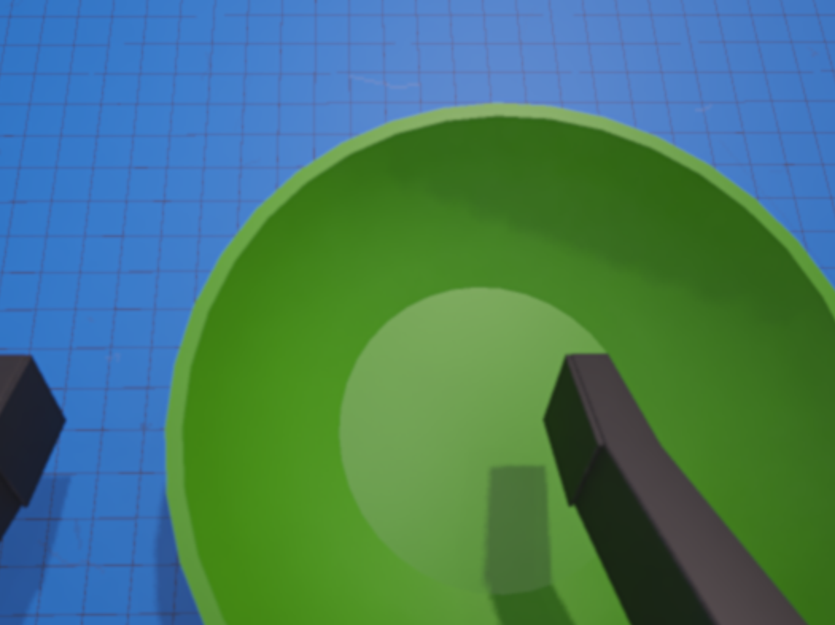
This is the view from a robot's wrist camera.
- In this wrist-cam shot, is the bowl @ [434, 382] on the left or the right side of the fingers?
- right
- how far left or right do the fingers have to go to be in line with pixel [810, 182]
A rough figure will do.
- 13 cm to the right
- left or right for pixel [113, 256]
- left
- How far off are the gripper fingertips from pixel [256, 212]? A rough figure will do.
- 4 cm
